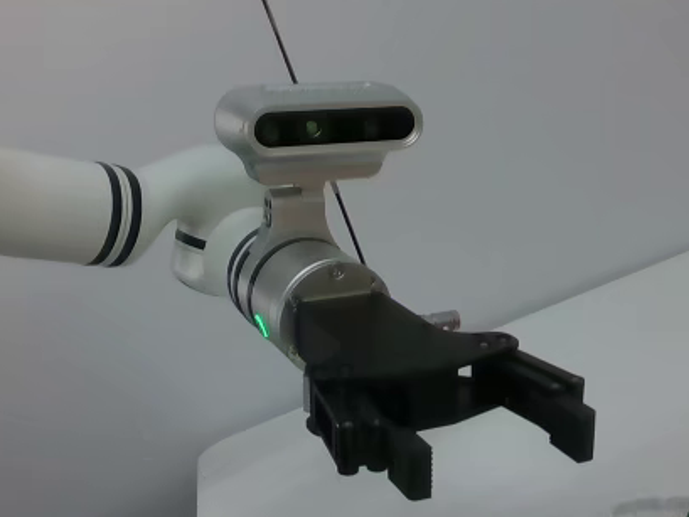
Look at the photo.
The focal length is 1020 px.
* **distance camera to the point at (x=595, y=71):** 902 millimeters
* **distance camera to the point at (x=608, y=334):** 805 millimeters
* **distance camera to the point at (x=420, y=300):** 924 millimeters
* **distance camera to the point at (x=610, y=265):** 935 millimeters
